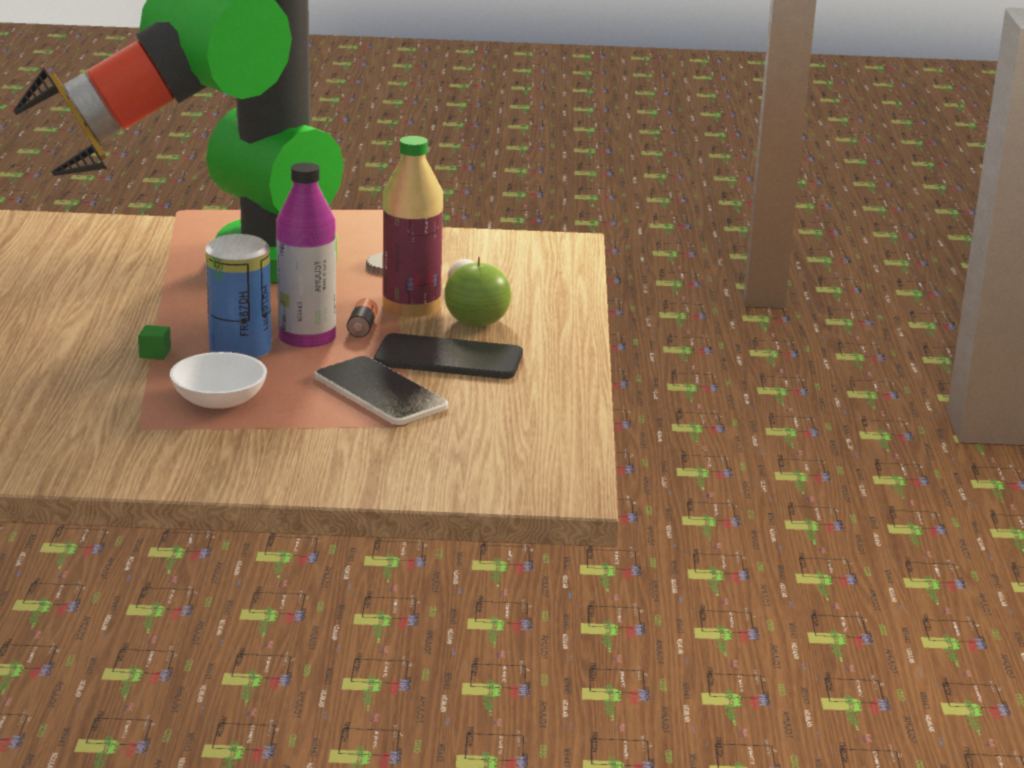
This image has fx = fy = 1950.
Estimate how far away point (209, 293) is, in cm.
203.0
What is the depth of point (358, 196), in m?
5.22
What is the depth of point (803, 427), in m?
4.07
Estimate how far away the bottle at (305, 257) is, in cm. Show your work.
Physical size ≈ 19.8 cm
Endpoints: (305, 162), (305, 346)
Apparent size = 346 - 162 = 184 px
Distance from the camera = focal length · physical size / apparent size = 1950 · 19.8 / 184 = 209.8 cm
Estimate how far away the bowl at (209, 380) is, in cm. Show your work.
Physical size ≈ 9.7 cm
Endpoints: (172, 380), (264, 380)
Apparent size = 264 - 172 = 92 px
Distance from the camera = focal length · physical size / apparent size = 1950 · 9.7 / 92 = 205.6 cm
